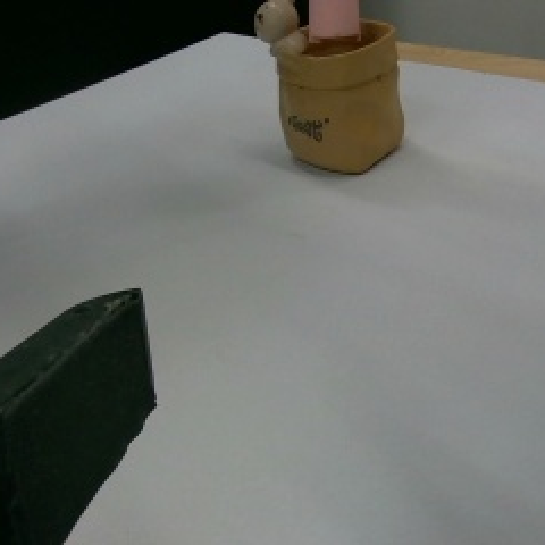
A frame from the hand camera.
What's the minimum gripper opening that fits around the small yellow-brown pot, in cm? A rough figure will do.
8
